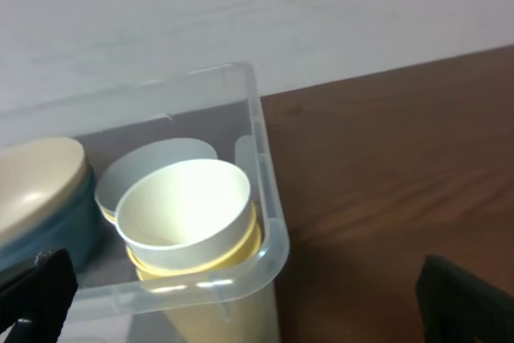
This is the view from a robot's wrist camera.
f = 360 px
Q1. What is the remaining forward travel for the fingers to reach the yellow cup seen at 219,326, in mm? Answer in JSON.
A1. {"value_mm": 57}

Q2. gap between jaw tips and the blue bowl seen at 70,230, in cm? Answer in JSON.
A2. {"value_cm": 26.6}

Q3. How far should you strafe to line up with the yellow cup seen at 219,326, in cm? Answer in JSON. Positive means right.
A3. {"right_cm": -1.1}

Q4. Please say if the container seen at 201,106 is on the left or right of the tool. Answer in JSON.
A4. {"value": "left"}

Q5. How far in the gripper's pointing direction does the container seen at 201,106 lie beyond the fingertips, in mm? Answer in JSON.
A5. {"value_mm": 302}

